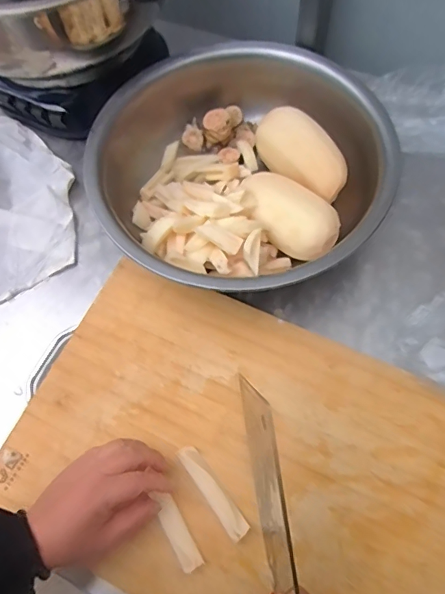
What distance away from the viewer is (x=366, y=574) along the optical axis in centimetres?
44.7

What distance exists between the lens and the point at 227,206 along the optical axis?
22.75 inches

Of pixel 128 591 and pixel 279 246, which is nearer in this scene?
pixel 128 591

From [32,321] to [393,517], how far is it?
484 millimetres

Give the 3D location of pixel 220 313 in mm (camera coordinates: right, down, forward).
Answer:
(-2, 20, 564)

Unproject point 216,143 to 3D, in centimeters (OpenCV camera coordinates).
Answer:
(-0.8, -22.4, 68.2)

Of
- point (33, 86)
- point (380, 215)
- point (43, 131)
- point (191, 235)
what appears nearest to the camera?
point (380, 215)

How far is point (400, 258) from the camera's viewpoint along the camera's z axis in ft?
1.961

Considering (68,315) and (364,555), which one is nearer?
(364,555)

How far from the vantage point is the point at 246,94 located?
0.695 m

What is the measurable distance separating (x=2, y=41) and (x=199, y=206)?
31.6 centimetres

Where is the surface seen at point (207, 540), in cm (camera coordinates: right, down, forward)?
(-1.5, 24.2, 46.3)

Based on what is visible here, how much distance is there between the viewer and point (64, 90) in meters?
0.671

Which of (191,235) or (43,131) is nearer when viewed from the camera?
(191,235)

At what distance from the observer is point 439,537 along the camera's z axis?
0.451 m

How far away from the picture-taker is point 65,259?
0.633 meters

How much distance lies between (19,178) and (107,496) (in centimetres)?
49.2

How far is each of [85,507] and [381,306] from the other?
39.6 cm

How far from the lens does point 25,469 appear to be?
51.1 cm

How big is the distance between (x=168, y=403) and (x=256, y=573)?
190 millimetres

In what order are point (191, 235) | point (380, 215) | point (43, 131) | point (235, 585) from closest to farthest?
point (235, 585) < point (380, 215) < point (191, 235) < point (43, 131)

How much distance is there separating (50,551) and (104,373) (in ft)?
0.631

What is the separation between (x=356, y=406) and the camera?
501mm
